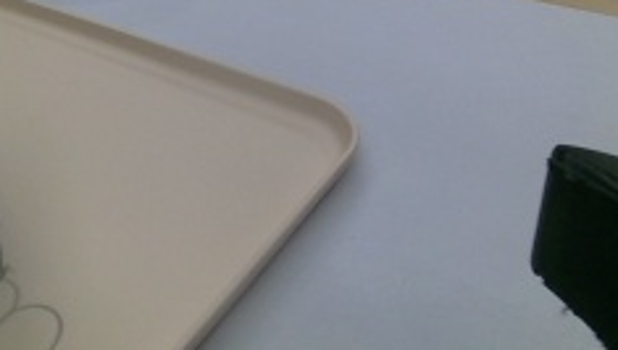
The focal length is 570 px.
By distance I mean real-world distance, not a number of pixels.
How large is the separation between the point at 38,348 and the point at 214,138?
0.419ft

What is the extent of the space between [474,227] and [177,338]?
127 millimetres

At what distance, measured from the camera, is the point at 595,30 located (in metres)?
0.40

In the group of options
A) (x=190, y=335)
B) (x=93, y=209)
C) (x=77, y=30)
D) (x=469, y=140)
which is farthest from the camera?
(x=77, y=30)

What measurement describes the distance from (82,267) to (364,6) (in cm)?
28.0

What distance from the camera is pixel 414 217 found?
248 mm

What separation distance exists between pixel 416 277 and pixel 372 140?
3.28 inches

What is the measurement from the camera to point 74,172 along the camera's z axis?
0.816 ft

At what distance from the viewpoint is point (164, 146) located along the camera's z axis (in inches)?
10.54

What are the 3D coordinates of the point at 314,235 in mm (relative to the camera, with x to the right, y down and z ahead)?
(1, 24, 235)

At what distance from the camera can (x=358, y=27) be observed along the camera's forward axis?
0.38 meters

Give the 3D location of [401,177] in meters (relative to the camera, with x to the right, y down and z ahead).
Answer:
(0.040, 0.001, 0.267)

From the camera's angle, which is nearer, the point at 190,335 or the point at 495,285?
the point at 190,335

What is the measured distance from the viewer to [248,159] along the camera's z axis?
265 millimetres

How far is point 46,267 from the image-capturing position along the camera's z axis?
0.21 metres

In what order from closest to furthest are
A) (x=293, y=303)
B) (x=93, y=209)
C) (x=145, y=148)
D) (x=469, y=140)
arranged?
(x=293, y=303) < (x=93, y=209) < (x=145, y=148) < (x=469, y=140)

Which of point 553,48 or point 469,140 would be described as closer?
point 469,140

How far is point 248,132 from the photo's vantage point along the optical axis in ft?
0.92

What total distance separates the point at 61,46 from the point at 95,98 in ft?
0.23

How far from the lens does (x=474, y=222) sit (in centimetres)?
24.8

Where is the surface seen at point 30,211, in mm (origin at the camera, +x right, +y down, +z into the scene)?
(-117, 16, 228)

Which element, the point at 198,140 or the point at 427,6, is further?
the point at 427,6

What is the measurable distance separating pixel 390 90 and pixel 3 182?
205mm
